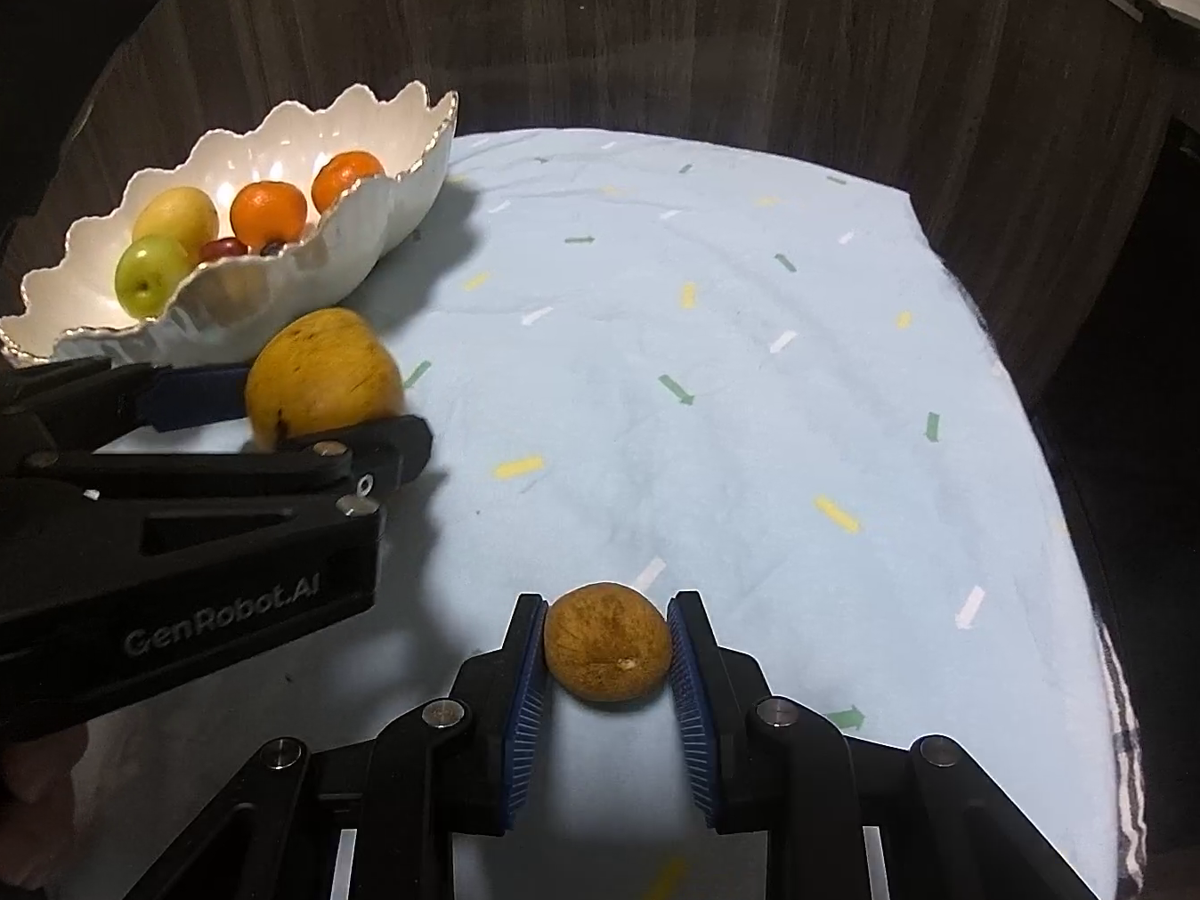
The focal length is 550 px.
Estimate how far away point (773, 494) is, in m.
0.16
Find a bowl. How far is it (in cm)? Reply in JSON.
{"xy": [221, 316], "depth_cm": 14.9}
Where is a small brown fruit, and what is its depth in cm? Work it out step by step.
Position in the image: (606, 641)
Endpoints: (544, 642), (669, 642)
Span in the image = 669 - 544 = 125 px
Physical span ≈ 2.6 cm
Distance = focal length · physical span / span in the image = 550 · 2.6 / 125 = 11.4 cm
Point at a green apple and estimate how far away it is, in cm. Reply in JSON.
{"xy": [156, 263], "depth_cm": 19.5}
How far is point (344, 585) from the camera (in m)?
0.08
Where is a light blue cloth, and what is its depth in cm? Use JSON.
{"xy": [848, 473], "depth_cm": 16.0}
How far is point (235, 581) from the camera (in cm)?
6.2
